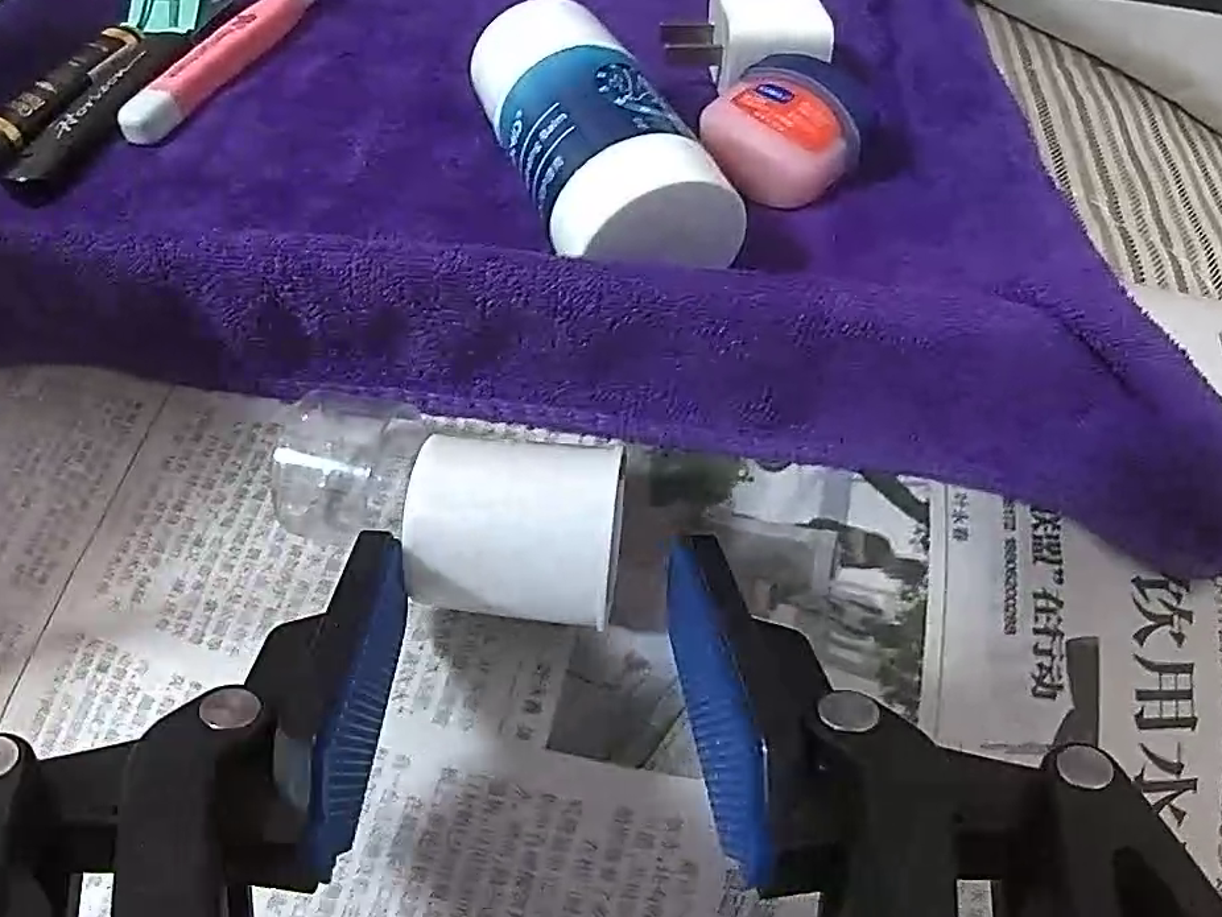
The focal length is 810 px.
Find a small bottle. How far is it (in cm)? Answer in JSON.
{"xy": [511, 546], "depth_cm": 11.5}
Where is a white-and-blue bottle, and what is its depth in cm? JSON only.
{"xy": [603, 139], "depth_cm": 14.8}
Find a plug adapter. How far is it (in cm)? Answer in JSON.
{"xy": [764, 13], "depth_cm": 19.1}
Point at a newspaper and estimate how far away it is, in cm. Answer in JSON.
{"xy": [557, 875], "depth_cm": 10.4}
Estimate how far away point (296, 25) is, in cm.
25.4
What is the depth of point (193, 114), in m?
0.225
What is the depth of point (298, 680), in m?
0.084
